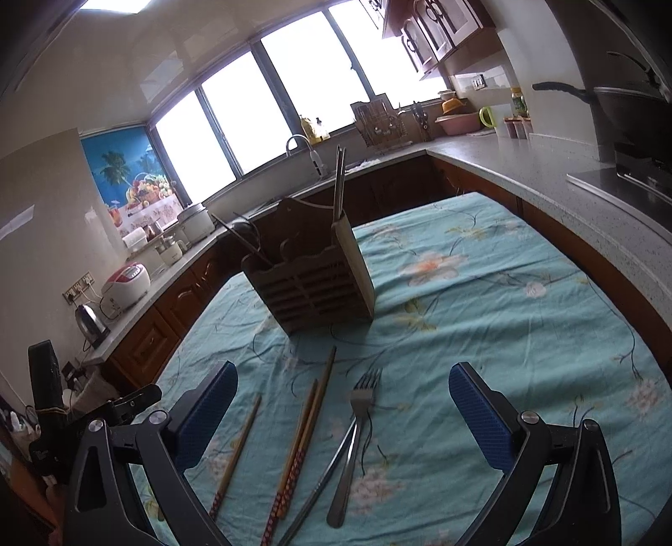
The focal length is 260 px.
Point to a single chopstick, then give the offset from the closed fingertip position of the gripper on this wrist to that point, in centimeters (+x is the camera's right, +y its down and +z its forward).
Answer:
(236, 453), offset (-11.4, 14.1, 9.0)

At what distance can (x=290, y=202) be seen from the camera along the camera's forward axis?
32.3 cm

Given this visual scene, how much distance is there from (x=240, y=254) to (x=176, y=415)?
1.656 m

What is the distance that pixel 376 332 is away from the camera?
30.3 centimetres

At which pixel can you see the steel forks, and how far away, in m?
[357,429], 0.206 m

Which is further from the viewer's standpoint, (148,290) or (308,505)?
(148,290)

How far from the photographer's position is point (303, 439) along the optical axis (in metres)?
0.212

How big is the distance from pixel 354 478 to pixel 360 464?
0.013 m

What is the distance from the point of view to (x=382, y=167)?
117.8 cm

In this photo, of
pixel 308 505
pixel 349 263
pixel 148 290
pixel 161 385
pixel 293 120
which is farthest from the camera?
pixel 293 120

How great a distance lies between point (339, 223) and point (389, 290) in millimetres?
125

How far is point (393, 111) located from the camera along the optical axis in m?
1.306

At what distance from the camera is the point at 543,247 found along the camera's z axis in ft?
0.929

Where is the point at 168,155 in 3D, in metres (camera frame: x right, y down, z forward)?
(-1.622, -1.238, 1.786)

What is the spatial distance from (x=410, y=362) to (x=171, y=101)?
267.1cm

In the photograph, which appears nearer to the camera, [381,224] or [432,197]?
[381,224]

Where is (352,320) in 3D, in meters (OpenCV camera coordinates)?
(0.014, 0.042, 0.334)

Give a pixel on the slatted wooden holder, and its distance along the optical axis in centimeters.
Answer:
(312, 279), 30.8 centimeters

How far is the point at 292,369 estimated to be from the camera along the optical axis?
1.003 feet

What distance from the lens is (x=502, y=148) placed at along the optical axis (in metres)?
0.632
